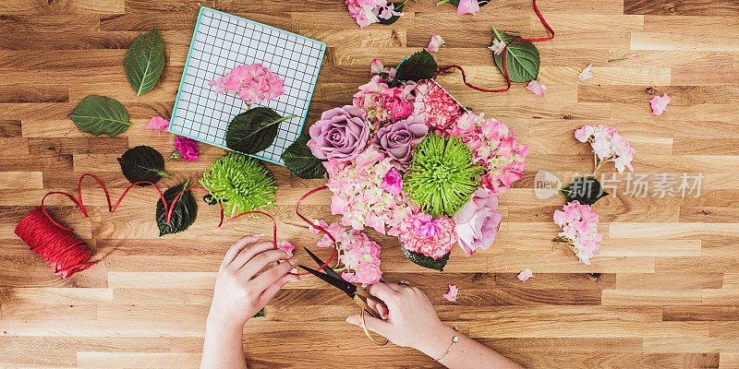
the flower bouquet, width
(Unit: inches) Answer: 10.8 inches.
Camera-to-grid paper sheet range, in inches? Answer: 27.9 inches.
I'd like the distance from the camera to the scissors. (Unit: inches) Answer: 27.4 inches.
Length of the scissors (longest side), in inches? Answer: 7.0 inches.
